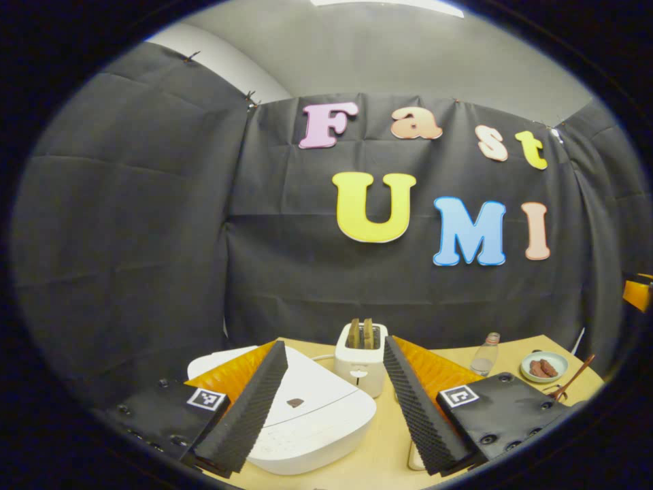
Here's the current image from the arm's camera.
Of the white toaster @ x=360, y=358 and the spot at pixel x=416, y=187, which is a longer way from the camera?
the spot at pixel x=416, y=187

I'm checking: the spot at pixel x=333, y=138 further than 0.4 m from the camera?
yes

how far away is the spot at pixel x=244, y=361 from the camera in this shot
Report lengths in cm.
10.9 cm

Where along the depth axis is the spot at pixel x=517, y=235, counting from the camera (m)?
0.684 m

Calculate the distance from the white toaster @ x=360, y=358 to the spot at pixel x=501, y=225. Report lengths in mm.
840 mm

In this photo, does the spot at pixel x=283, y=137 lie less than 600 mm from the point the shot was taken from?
no

